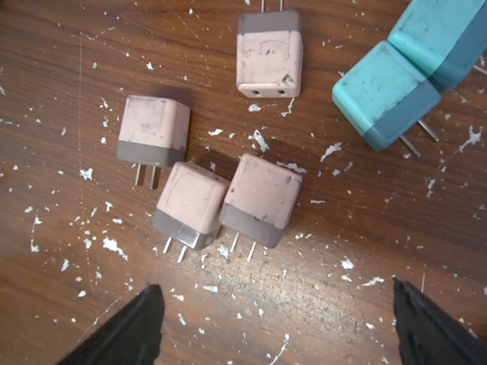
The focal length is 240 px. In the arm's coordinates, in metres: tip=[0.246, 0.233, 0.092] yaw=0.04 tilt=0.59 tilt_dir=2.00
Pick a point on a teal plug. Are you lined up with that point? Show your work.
Teal plug: at (384, 95)
Going straight down, the gripper lands at: (295, 248)
Error right in the picture ≈ 0.054 m
Error up in the picture ≈ 0.089 m
Picture right, in the arm's axes = (cos(yaw), sin(yaw)) = (cos(0.04), sin(0.04)) = (0.999, 0.040)
Picture up, in the arm's axes = (-sin(yaw), cos(yaw)) = (-0.040, 0.999)
Move = error right × picture right + error up × picture up = 0.054 × (0.999, 0.040) + 0.089 × (-0.040, 0.999) = (0.050, 0.091) m
Target = tip + move = (0.246, 0.233) + (0.050, 0.091) = (0.296, 0.324) m
Length of the move = √(0.050² + 0.091²) = 0.104 m
Lined up (within 0.02 m)? 0.104 ≥ 0.02, so no
